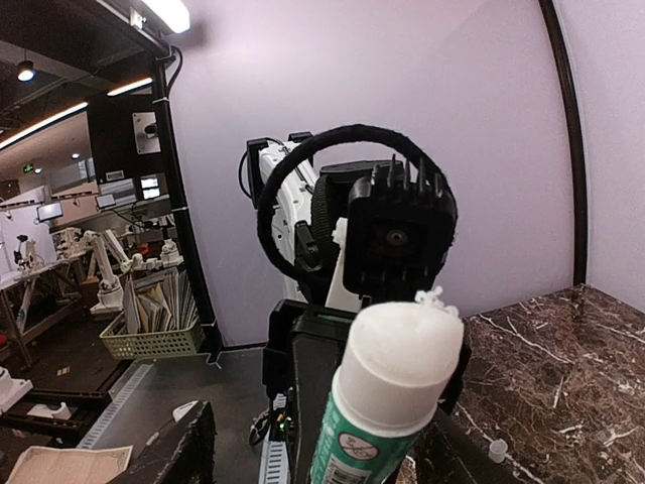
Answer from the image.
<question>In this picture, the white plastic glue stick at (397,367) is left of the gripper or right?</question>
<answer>right</answer>
